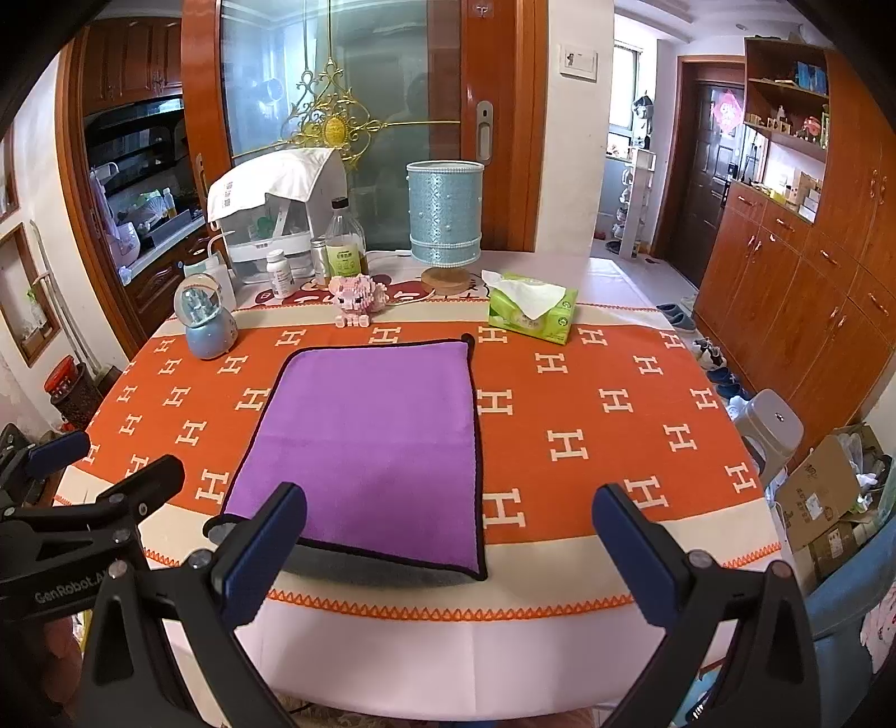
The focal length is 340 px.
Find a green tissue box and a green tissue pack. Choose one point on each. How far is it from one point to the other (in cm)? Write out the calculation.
Green tissue box: at (552, 327), depth ≈ 50.7 cm
Green tissue pack: at (514, 297), depth ≈ 49.8 cm
Gap in the image plane ≈ 7.4 cm
Depth gap = 50.7 - 49.8 = 0.9 cm
Total distance = sqrt(gap in the image plane^2 + depth gap^2) = sqrt(7.4^2 + 0.9^2) = 7.5 cm
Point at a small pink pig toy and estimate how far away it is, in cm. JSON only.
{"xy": [359, 297], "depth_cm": 53.9}
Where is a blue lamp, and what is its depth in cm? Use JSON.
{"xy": [446, 190], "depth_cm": 49.7}
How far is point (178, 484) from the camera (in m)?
0.12
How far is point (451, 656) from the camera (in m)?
0.23
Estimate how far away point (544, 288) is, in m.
0.52
